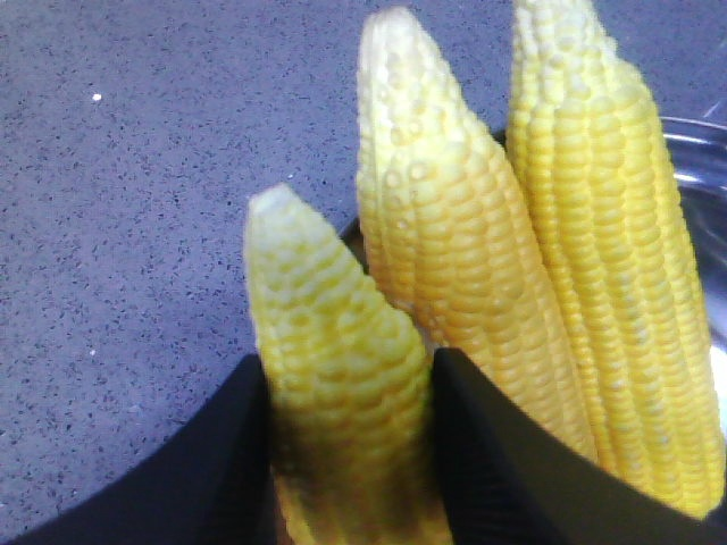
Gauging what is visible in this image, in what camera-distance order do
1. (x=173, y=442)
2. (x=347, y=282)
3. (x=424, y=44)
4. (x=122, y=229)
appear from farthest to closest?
(x=122, y=229)
(x=424, y=44)
(x=347, y=282)
(x=173, y=442)

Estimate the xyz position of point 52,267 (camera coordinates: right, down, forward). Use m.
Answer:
(-0.158, 0.010, 0.304)

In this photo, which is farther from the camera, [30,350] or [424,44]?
[30,350]

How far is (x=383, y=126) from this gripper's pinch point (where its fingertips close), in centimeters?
6.0

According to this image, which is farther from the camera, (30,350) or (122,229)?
(122,229)

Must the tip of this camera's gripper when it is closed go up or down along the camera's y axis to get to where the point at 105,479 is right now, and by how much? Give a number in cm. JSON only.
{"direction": "down", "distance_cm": 7.6}

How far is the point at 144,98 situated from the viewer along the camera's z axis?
35.3cm

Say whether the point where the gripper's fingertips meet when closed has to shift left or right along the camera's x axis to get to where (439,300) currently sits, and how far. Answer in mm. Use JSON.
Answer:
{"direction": "right", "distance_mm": 21}

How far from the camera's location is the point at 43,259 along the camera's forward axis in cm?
30.6

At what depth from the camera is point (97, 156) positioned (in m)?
0.334

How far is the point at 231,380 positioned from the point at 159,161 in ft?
0.849

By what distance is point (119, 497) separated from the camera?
70 millimetres

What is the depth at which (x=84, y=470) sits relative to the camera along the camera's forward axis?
26.3cm

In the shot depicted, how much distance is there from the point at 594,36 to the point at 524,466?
10.9 cm

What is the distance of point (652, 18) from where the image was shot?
1.296 feet

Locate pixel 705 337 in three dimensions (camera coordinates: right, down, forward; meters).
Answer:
(0.105, 0.026, 0.168)

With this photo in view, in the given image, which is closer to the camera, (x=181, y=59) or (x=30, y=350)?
(x=30, y=350)

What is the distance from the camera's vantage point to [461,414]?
0.095 metres

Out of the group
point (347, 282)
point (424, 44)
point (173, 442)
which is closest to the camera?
point (173, 442)

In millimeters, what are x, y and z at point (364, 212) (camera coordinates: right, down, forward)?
(3, -9, 139)

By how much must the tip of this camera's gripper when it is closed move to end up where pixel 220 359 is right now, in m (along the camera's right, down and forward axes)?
(-0.065, 0.026, 0.165)

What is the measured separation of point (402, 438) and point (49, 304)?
0.817ft

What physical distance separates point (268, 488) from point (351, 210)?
0.224 meters

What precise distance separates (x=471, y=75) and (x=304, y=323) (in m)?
0.305

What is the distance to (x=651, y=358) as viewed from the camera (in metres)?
0.161

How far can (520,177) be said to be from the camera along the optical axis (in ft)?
0.503

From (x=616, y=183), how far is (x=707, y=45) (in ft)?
1.051
